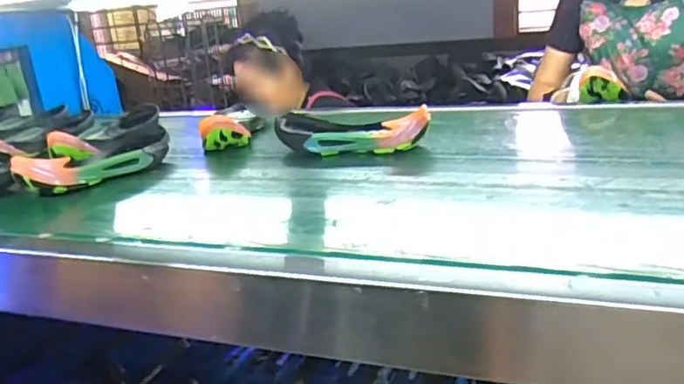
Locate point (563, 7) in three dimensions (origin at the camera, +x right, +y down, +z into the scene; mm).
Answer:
(585, -488, 1588)

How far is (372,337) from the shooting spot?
1.139 meters

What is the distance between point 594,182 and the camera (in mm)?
693

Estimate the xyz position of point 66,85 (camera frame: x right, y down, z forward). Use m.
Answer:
(-0.775, -0.301, 1.692)

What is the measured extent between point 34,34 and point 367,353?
119.5 cm

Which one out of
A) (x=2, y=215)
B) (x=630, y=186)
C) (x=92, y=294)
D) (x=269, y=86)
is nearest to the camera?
(x=630, y=186)

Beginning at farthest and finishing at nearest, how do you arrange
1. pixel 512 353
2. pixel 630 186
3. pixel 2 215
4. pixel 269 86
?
1. pixel 269 86
2. pixel 512 353
3. pixel 2 215
4. pixel 630 186

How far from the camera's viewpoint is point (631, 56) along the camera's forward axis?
1.437 m

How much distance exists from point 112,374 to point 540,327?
72.1 centimetres

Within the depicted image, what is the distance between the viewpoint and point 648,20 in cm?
141.1

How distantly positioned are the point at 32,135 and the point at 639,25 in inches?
53.74

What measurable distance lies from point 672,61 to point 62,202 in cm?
132.2

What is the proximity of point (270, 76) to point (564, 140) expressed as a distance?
2.778ft

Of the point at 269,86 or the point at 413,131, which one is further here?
the point at 269,86

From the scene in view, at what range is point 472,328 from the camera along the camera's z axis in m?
1.122

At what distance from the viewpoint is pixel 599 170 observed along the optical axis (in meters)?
0.728

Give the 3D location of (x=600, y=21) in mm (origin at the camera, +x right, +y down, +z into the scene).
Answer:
(642, -424, 1492)

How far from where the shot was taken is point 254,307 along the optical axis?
3.519 ft

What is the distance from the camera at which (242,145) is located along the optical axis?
39.34 inches

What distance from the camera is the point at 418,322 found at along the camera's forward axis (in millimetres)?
1133

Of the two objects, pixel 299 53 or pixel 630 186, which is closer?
pixel 630 186

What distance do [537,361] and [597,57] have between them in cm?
82.8

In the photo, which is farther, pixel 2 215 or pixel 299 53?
pixel 299 53
